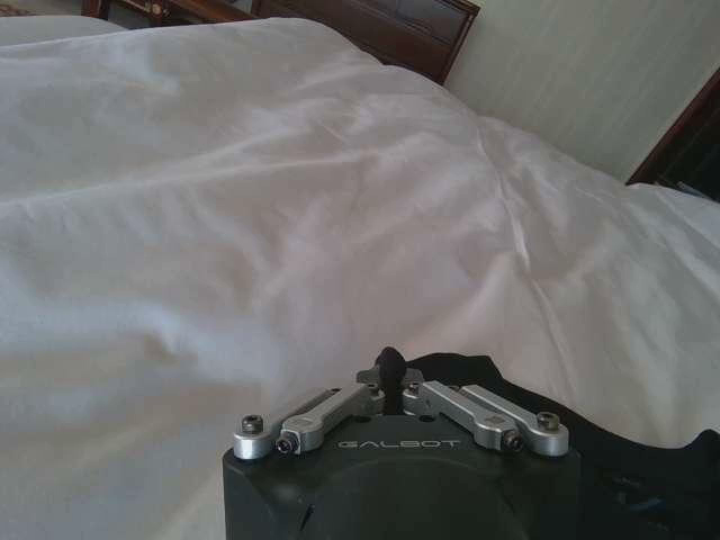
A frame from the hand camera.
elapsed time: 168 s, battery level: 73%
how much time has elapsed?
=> 168 seconds
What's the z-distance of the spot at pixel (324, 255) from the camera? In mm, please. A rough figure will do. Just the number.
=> 297
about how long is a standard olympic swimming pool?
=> an olympic swimming pool is 50 metres long.
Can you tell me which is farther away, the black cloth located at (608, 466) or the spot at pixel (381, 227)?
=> spot at pixel (381, 227)
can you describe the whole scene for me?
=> a black and silver gripper is reaching over a bed covered in rumpled white bedding, with something black and fabric-like at its tip and off to the right. behind the bed there's some dark brown wooden furniture. the wall at the back is pale and plain.
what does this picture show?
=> a robot gripper over a bed with white bedding, next to a piece of black cloth.
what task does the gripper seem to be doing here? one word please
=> tidying
